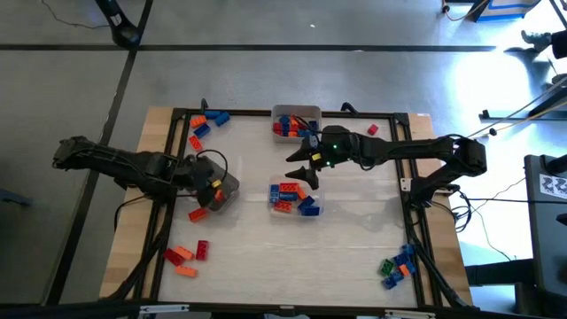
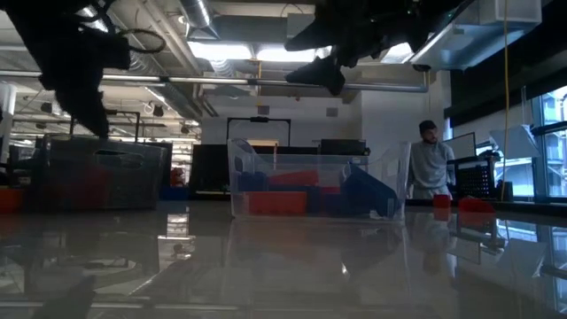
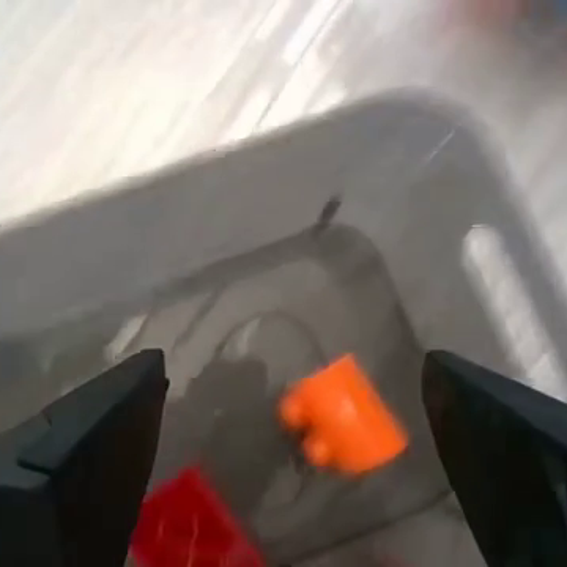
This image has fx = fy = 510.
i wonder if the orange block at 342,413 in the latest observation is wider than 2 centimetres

yes

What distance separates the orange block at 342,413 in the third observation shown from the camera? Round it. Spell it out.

fifteen centimetres

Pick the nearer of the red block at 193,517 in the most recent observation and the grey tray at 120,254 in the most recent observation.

the red block

